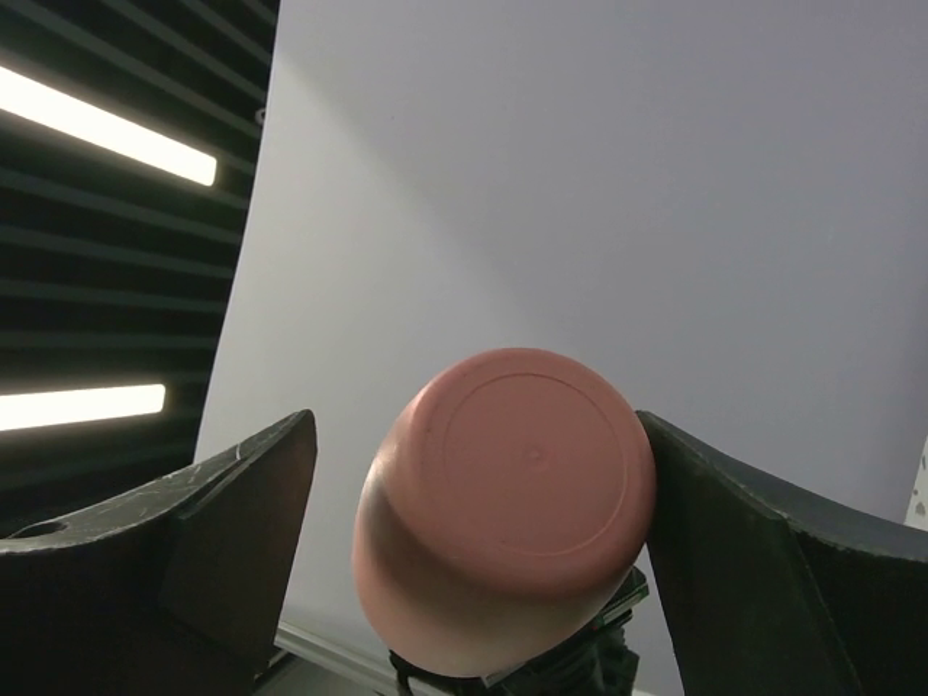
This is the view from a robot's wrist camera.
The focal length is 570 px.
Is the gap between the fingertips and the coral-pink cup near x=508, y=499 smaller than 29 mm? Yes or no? no
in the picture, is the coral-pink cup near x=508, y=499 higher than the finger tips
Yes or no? no
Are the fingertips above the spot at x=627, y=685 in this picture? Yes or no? yes
